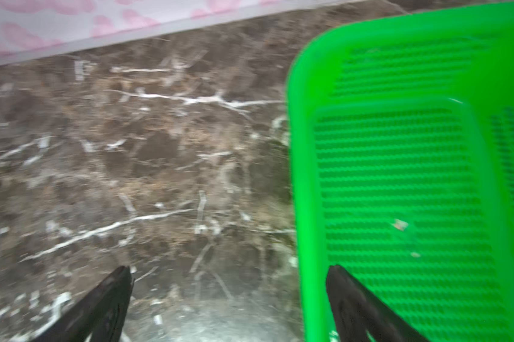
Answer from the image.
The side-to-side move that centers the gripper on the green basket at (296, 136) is 6 cm to the right.
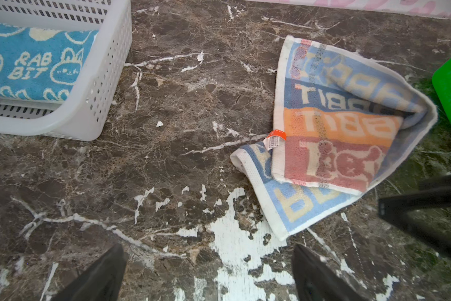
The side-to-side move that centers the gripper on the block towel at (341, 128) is 19 cm to the right.
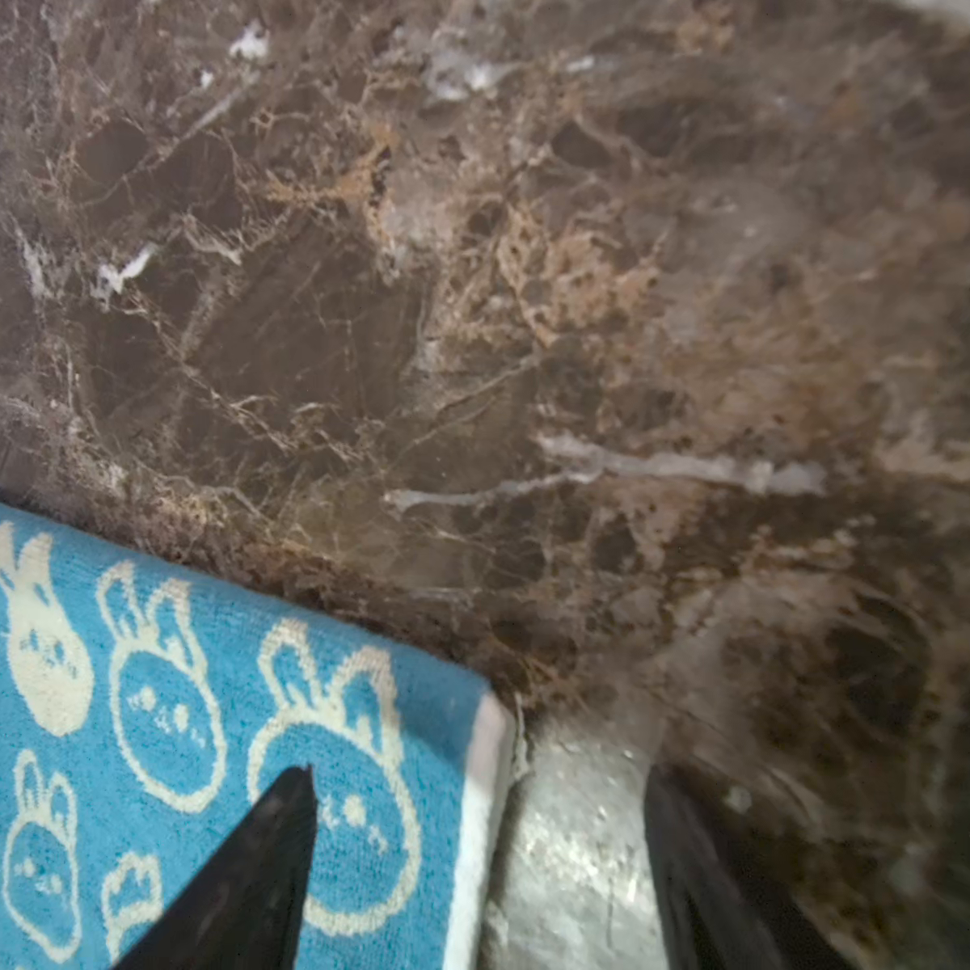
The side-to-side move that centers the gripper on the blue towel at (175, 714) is 8 cm to the left.
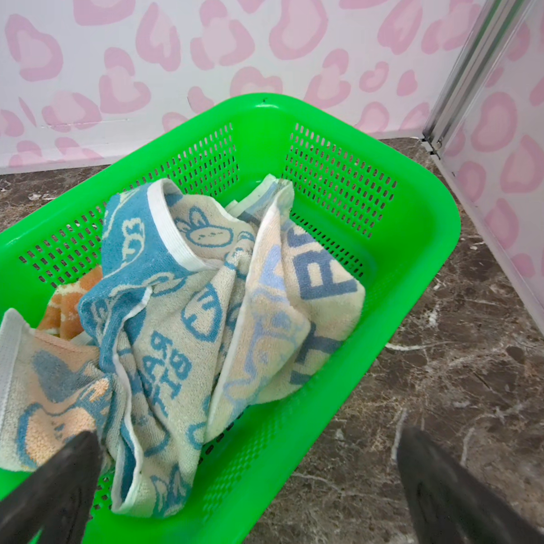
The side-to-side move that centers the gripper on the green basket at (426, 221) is 15 cm to the right.
